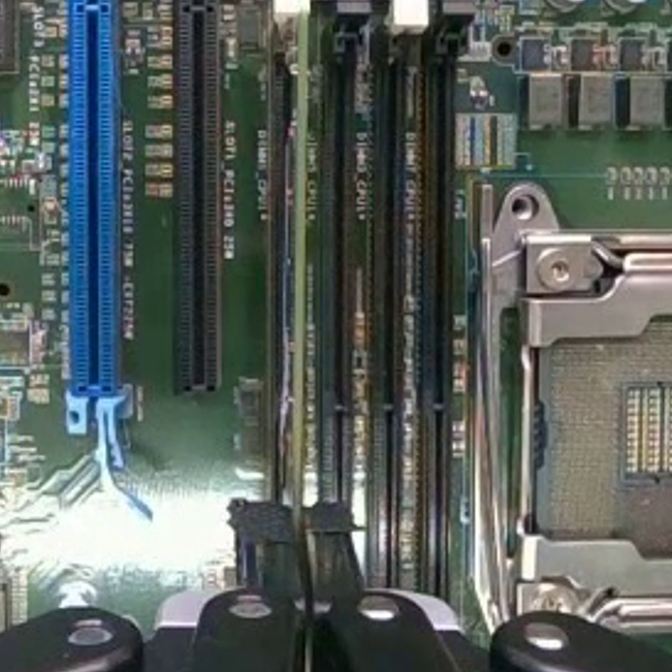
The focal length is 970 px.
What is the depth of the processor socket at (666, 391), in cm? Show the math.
Real size ≈ 8.3 cm
Edges: (664, 627), (668, 231)
Size in pixels = √((668 - 664)² + (627 - 231)²) = 396 px
Depth = focal length · real size / size in pixels = 970 · 8.3 / 396 = 20.3 cm
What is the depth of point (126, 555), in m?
0.201
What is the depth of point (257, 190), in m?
0.199
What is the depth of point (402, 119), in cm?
19.7
